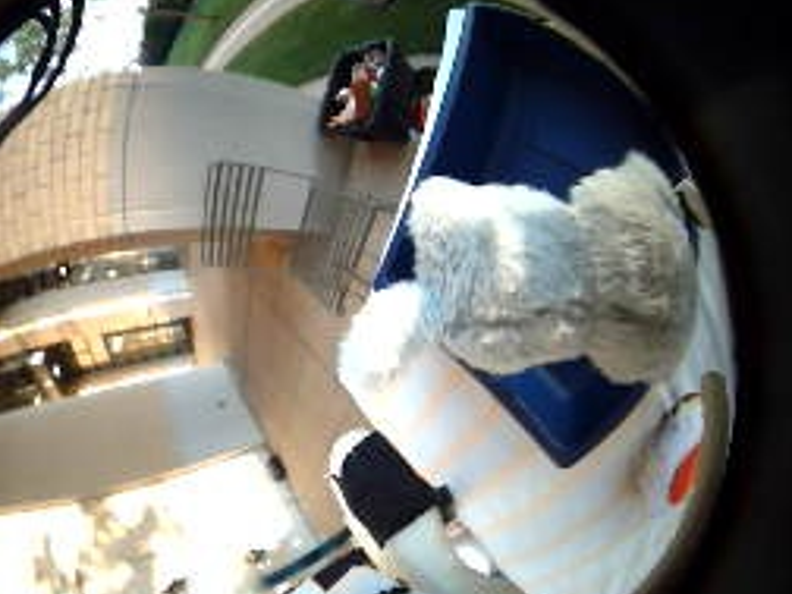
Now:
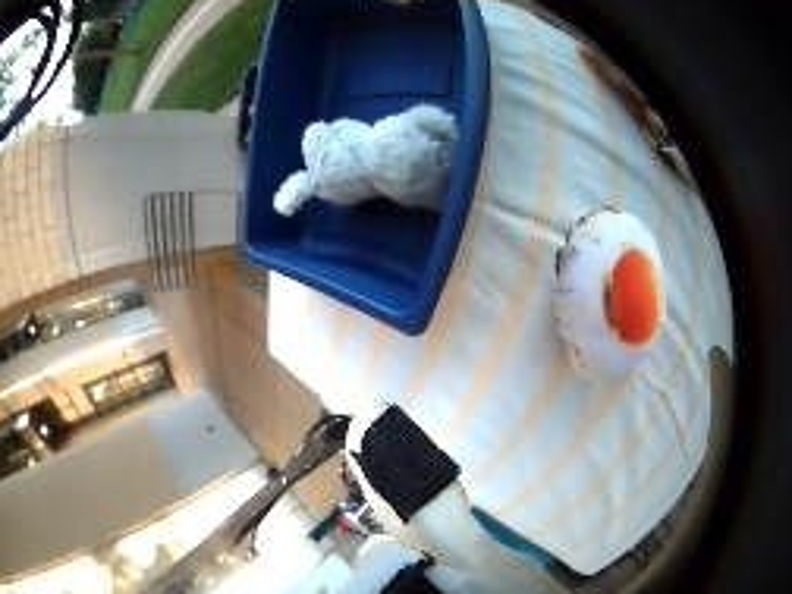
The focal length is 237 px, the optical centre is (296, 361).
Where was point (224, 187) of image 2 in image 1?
[298, 169]
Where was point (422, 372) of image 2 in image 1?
[516, 466]
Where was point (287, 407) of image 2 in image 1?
[308, 404]
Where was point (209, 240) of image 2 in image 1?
[271, 222]
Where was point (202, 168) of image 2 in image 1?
[277, 144]
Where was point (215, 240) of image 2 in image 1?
[278, 223]
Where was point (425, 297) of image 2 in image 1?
[584, 446]
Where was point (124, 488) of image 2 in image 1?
[124, 445]
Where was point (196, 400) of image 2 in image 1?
[213, 373]
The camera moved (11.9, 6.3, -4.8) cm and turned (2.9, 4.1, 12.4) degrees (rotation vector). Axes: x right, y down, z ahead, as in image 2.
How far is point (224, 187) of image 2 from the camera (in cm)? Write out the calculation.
Same point in image 1: (298, 169)
Lens distortion: too large to triangulate
Depth by eye ≈ 113.7 cm
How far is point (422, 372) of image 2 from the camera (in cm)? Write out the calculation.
Same point in image 1: (516, 466)
Lens distortion: too large to triangulate
Depth by eye ≈ 26.3 cm
